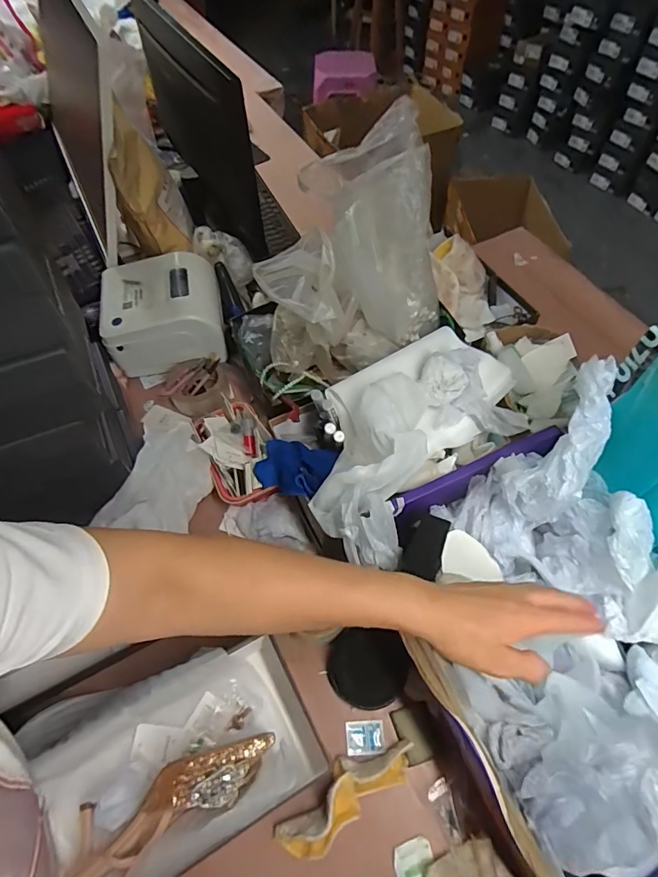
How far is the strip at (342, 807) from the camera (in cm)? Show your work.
Opposite edges: (288, 854), (410, 741)
Actual span: about 18.3 cm
Apparent span = sqrt((410 - 288)^2 + (854 - 741)^2) = 166 px
Focal length: about 470 px
Depth = focal length * actual span / apparent span = 470 * 18.3 / 166 = 51.8 cm
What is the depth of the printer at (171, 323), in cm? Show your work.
Opposite edges: (99, 316), (223, 316)
Actual span: about 21.8 cm
Apparent span = 223 - 99 = 124 px
Depth = focal length * actual span / apparent span = 470 * 21.8 / 124 = 82.6 cm
